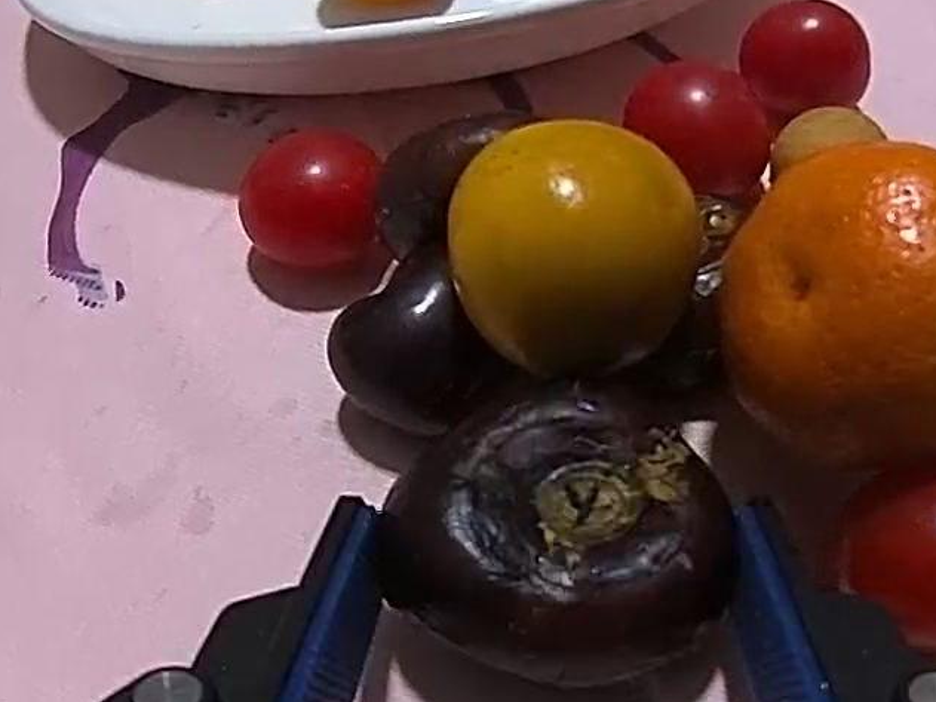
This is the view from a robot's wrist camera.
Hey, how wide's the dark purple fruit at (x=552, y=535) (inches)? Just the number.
1.7
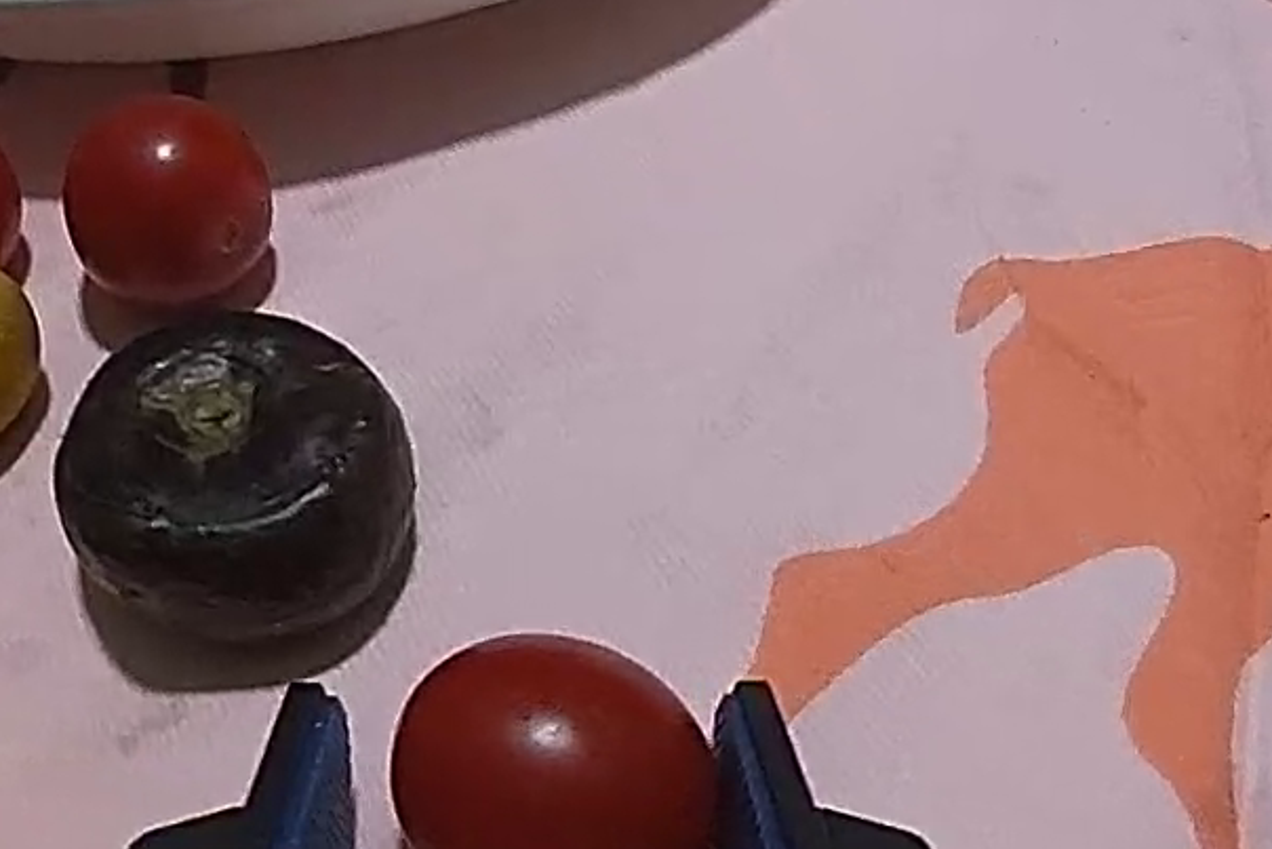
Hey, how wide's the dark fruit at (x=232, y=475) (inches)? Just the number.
1.6
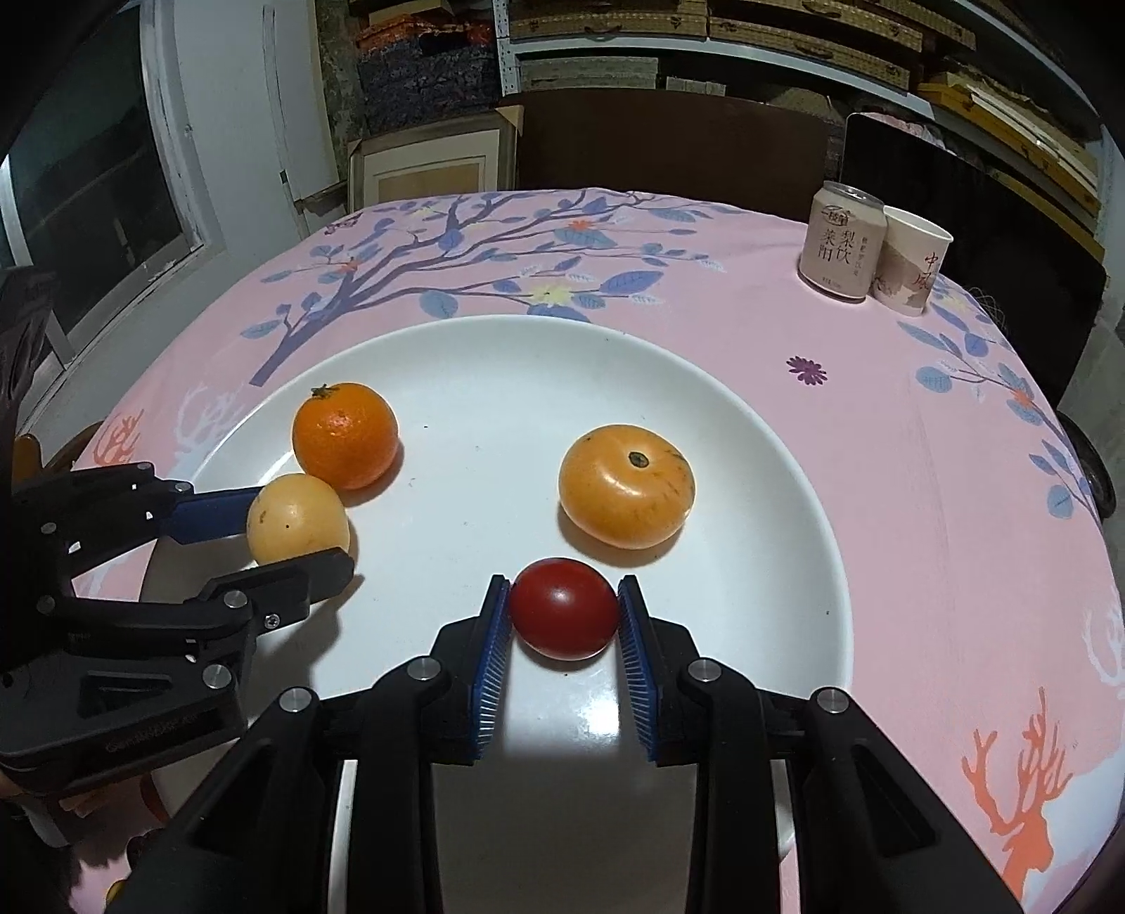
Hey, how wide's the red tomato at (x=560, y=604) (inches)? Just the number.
1.2
